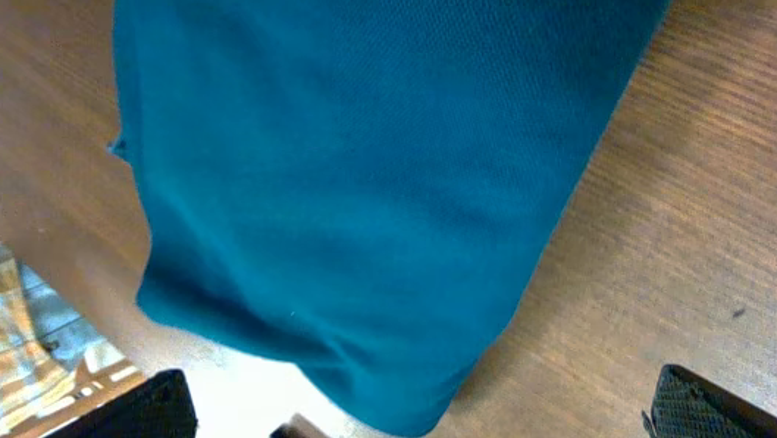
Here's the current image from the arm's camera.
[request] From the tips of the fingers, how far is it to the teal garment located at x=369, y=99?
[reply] 8.1 cm
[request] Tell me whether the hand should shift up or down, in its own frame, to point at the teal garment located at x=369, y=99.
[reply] up
